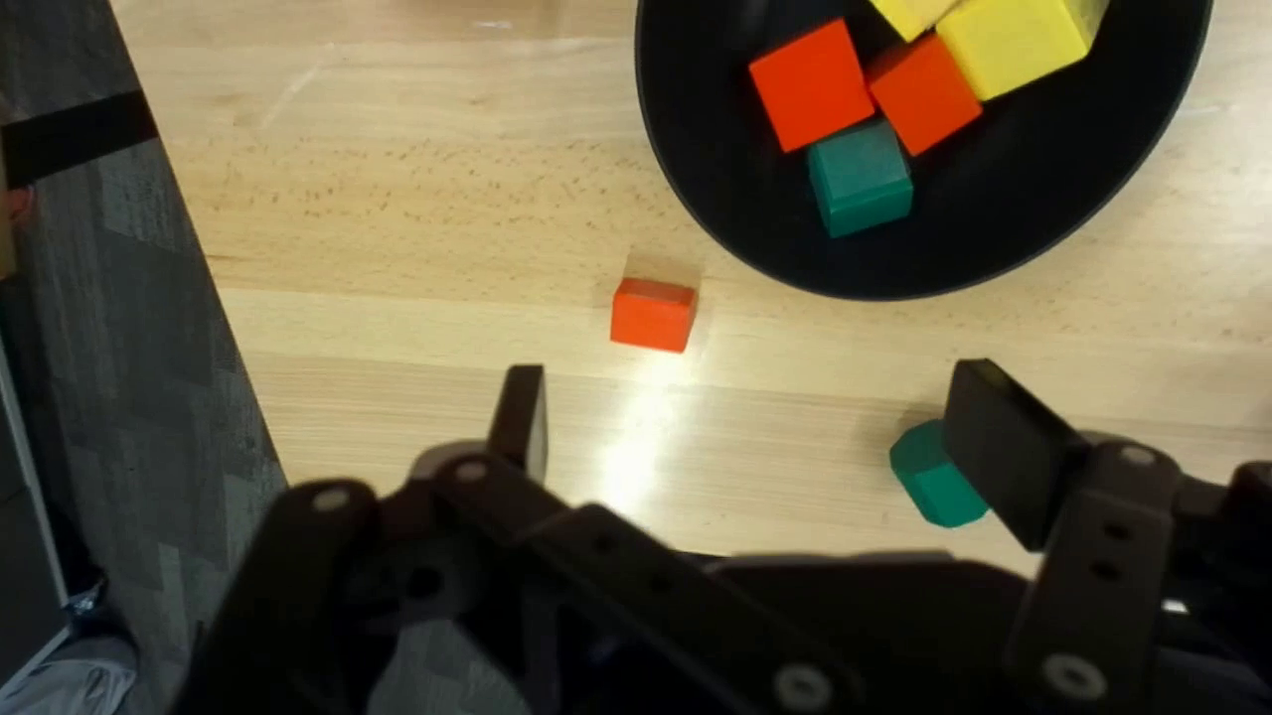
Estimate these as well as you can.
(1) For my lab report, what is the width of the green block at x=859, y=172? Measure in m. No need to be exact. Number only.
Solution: 0.03
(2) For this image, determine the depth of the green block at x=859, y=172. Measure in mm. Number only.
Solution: 281
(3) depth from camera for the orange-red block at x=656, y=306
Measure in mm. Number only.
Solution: 346
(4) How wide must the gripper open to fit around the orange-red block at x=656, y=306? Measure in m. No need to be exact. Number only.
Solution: 0.04
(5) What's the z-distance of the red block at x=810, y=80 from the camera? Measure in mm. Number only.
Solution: 274
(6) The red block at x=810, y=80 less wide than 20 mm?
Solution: No.
